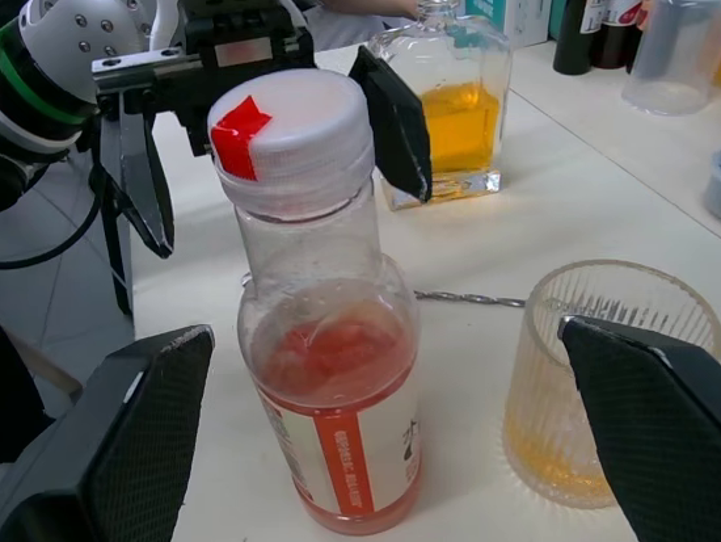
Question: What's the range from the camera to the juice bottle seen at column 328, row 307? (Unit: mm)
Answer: 151 mm

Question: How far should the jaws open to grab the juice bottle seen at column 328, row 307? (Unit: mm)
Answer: 56 mm

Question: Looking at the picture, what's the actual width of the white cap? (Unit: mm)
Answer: 36 mm

